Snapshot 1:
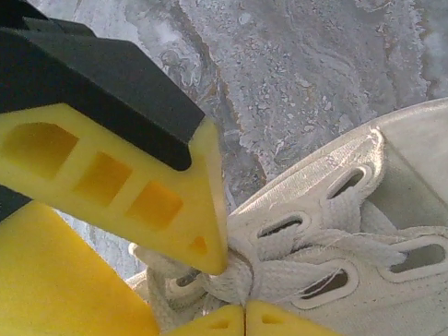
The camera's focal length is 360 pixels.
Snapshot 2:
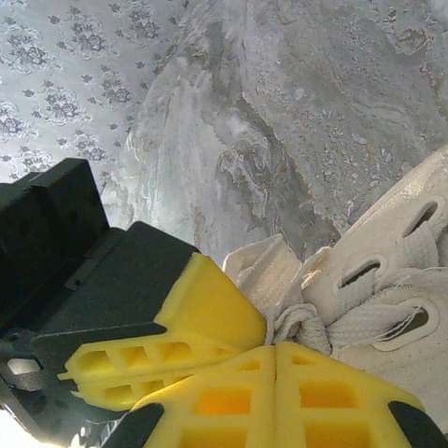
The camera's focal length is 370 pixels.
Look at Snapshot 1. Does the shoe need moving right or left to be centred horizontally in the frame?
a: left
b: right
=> a: left
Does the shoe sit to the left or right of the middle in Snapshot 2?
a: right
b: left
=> a: right
